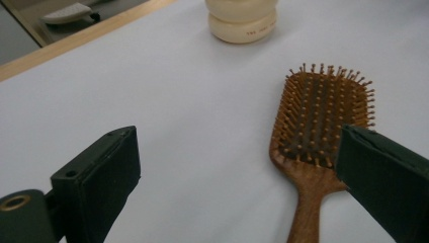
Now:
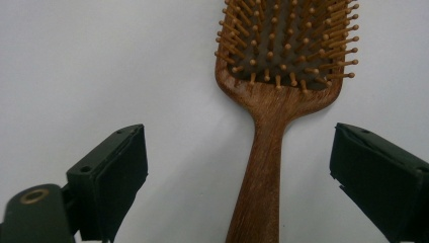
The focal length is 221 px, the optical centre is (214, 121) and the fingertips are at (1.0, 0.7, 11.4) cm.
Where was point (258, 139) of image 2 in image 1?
[301, 204]
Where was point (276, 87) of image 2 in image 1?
[316, 166]
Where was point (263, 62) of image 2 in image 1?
[305, 147]
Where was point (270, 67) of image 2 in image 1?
[311, 152]
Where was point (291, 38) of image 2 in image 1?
[327, 134]
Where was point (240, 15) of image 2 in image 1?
[290, 115]
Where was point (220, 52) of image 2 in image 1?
[273, 136]
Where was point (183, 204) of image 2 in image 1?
out of view
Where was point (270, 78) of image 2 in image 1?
[311, 159]
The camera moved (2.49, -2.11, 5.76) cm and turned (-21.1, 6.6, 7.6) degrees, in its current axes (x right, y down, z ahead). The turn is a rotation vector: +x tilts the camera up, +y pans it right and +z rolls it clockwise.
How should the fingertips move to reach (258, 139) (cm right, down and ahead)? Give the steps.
Match in image 1: (301, 204)
Lens distortion: small
Corrected for the turn = (301, 204) rotated by (21.1, -6.6, -7.6) degrees = (273, 108)
Parallax in y = 108 − 139 = -31 px
Pixels from centre = 108 − 121 = -13 px
Depth = (focal length × move down − pixels from centre × move ahead) / parallax = (221 × (-2.11) − (-13) × 5.76) / (-31) = (-466.31 − (-74.88)) / (-31) = -391.43 / (-31) = 12.6 cm
Right of the camera = (x − centre x) × depth / focal length = (258 − 214) × 12.6 / 221 = 2.5 cm
Down from the camera = (y − centre y) × depth / focal length = (139 − 121) × 12.6 / 221 = 1.0 cm
From the fingertips = (right, down, depth) − fingertips = (2.5, 1.0, 12.6) − (1.0, 0.7, 11.4) = (1.5, 0.3, 1.2) cm
Is that point where the fingertips would close? maybe
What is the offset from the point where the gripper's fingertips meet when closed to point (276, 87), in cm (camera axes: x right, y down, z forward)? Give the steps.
Match in image 1: (316, 166)
Lens distortion: small, but the point shifts too little to triangulate reliably
Depth ≈ 13.5 cm
Right of the camera = (x − centre x) × depth / focal length = (276 − 214) × 13.5 / 221 = 3.8 cm
Down from the camera = (y − centre y) × depth / focal length = (87 − 121) × 13.5 / 221 = -2.1 cm
From the fingertips = (right, down, depth) − fingertips = (3.8, -2.1, 13.5) − (1.0, 0.7, 11.4) = (2.8, -2.8, 2.1) cm
Is that point where the fingertips would close? no
